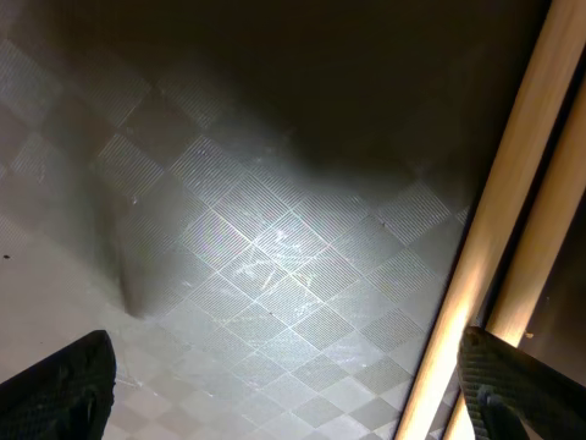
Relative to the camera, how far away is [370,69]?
7.3cm

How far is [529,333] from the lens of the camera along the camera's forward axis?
0.103 meters

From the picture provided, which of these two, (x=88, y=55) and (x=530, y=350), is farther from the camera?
(x=530, y=350)

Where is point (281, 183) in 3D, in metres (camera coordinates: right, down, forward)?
(-0.003, -0.008, 0.084)

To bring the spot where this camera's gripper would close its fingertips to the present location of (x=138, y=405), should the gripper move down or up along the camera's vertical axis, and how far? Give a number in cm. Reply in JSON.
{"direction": "down", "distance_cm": 2.4}

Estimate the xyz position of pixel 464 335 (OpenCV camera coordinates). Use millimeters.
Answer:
(41, 28, 97)

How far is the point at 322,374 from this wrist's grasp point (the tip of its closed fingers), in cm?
2.4

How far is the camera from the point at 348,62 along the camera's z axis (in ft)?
0.237

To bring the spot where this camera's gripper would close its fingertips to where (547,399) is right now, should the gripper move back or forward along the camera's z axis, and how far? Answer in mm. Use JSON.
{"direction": "back", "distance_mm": 28}

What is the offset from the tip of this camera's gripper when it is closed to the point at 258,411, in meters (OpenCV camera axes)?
(-0.007, 0.025, 0.028)

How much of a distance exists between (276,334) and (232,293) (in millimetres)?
17

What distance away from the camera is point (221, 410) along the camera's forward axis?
123 millimetres

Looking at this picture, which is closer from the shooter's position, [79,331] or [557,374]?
[557,374]

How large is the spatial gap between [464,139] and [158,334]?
0.089 m

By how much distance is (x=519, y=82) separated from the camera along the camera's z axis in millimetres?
74

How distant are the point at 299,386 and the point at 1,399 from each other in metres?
0.077

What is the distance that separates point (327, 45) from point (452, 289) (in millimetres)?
63

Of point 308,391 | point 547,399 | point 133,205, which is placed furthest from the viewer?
point 308,391

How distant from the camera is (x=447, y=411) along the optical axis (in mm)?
120

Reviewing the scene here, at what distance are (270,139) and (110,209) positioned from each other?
0.040 metres

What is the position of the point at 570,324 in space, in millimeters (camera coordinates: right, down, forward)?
(65, 24, 95)

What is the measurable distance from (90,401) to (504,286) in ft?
0.319

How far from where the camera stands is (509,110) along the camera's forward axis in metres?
0.076

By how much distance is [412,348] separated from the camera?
0.353ft

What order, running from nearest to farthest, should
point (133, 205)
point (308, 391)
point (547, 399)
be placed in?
1. point (547, 399)
2. point (133, 205)
3. point (308, 391)

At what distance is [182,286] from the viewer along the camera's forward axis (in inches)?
3.89
